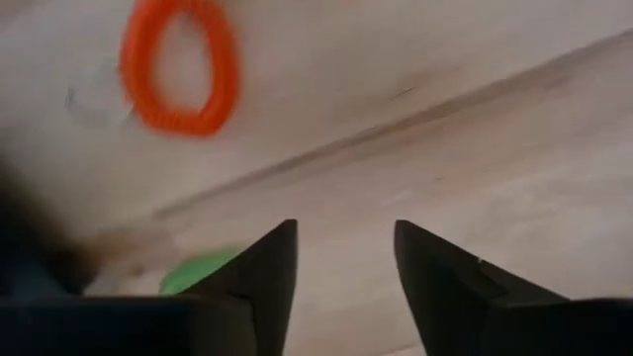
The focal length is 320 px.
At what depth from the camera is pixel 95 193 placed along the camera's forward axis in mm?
154

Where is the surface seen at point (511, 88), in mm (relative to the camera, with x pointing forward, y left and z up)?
(128, -78, 37)

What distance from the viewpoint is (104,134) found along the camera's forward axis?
0.141m

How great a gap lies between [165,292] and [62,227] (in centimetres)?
6.1

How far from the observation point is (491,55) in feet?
0.404

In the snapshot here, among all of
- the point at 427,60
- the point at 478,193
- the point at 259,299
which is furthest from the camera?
the point at 478,193

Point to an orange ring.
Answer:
(180, 71)

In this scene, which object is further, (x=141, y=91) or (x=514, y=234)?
(x=514, y=234)

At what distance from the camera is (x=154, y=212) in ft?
0.516

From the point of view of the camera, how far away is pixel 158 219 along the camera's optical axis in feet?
0.521

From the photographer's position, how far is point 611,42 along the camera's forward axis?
0.393 feet

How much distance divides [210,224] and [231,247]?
0.017m

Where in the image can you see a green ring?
(203,272)

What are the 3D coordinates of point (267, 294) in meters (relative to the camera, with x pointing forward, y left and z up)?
(0.066, 0.011, -0.024)

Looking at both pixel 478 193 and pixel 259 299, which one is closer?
pixel 259 299

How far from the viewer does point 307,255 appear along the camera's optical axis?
0.165 metres

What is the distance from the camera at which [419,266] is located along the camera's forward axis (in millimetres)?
83

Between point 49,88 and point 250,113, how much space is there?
8.5cm

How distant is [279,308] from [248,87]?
90mm
